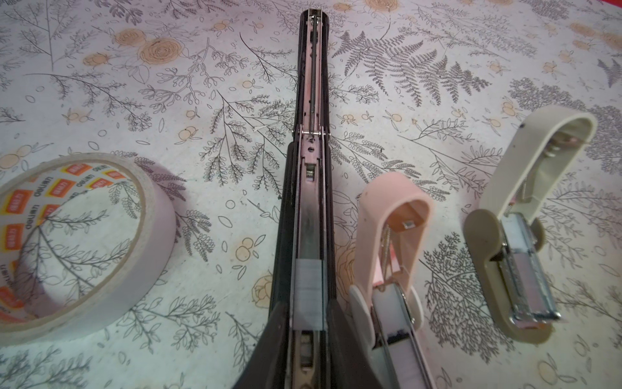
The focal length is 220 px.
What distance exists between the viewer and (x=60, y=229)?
0.132 m

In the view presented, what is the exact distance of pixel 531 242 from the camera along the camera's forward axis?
0.396 feet

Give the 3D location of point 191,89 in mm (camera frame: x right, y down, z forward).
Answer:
(-102, -82, 191)

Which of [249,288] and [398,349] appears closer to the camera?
[398,349]

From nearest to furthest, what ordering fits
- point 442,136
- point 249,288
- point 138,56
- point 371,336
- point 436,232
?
1. point 371,336
2. point 249,288
3. point 436,232
4. point 442,136
5. point 138,56

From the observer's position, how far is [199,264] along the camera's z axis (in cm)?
12.7

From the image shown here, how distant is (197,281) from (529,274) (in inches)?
7.11

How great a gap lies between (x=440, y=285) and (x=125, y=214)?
0.198 meters

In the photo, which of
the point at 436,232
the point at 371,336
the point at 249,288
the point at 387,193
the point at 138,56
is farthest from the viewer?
the point at 138,56

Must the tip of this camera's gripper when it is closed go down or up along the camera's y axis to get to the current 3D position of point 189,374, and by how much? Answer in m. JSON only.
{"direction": "down", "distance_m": 0.034}

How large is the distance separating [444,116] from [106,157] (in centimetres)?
25.2

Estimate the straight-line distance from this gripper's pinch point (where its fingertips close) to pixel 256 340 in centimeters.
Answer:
3.8

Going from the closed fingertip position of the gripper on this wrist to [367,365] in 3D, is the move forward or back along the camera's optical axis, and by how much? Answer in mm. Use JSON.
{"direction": "back", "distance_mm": 33}

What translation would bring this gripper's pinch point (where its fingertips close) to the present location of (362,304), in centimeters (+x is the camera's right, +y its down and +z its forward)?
(2.6, 0.0, 0.6)

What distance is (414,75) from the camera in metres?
0.216

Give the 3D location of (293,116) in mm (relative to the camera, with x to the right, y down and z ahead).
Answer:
(-12, -57, 183)

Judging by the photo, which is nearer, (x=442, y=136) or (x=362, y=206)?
(x=362, y=206)

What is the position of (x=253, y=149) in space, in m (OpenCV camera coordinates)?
(-0.041, -0.027, 0.165)

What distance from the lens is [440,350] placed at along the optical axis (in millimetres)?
114

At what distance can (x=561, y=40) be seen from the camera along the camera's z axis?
26.1 centimetres

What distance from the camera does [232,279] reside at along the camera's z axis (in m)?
0.125

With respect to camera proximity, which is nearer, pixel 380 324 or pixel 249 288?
pixel 380 324

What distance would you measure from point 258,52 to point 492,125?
0.226 metres

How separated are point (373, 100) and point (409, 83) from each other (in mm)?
46

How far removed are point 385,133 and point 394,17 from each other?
0.176m

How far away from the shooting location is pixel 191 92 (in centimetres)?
18.9

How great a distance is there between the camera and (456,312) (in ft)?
0.402
